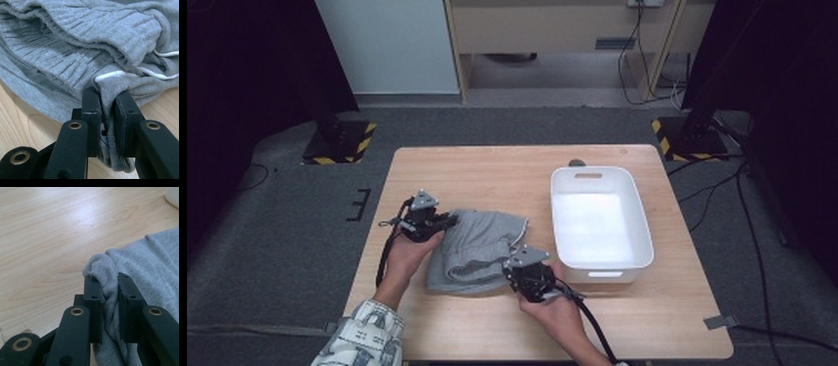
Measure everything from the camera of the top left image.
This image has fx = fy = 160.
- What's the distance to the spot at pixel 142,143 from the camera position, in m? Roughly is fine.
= 0.07
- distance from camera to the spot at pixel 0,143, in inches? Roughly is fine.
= 5
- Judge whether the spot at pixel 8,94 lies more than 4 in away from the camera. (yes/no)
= yes
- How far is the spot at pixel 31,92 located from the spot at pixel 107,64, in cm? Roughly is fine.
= 8
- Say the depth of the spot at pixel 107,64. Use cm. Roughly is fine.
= 11
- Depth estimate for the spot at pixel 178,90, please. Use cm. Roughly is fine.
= 16
